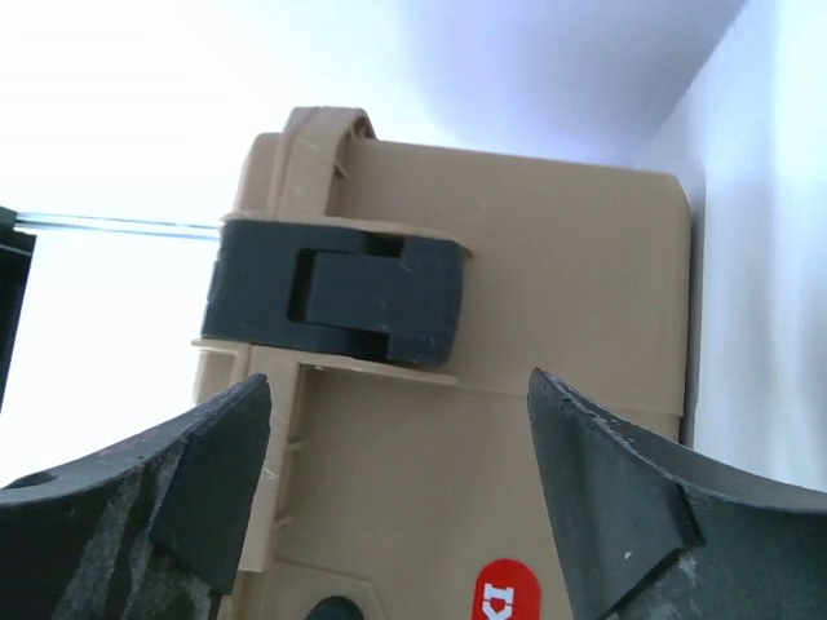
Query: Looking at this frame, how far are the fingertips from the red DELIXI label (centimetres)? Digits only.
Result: 9.2
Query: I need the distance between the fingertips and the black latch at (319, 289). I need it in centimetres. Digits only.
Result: 5.8
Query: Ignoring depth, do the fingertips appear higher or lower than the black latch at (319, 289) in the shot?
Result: lower
